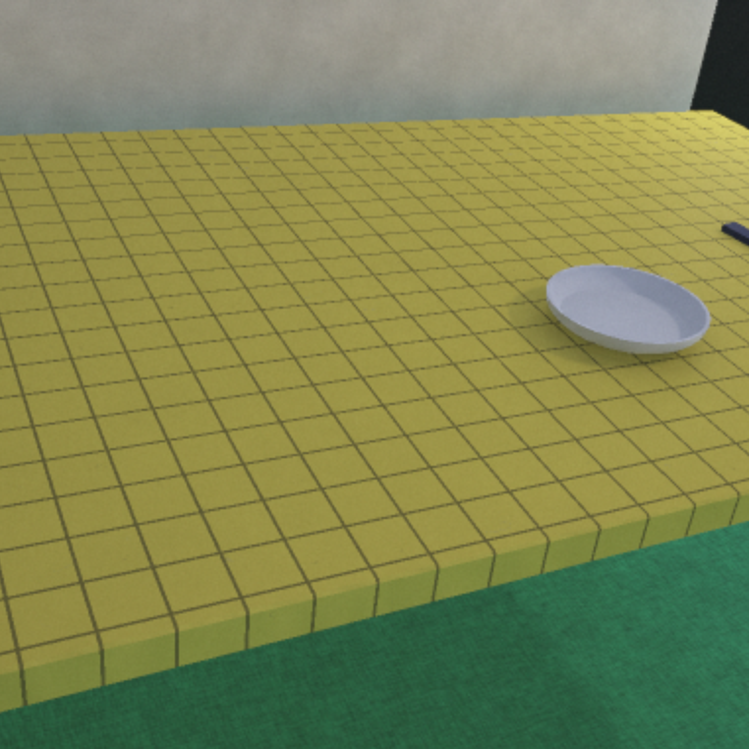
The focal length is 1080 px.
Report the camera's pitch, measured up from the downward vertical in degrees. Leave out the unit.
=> 59
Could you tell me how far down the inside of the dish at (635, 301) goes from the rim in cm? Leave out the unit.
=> 1.7
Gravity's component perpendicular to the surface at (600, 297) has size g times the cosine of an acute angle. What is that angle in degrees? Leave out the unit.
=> 1
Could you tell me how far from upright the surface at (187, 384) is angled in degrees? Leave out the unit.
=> 90
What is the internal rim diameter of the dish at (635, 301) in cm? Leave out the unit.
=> 13.5
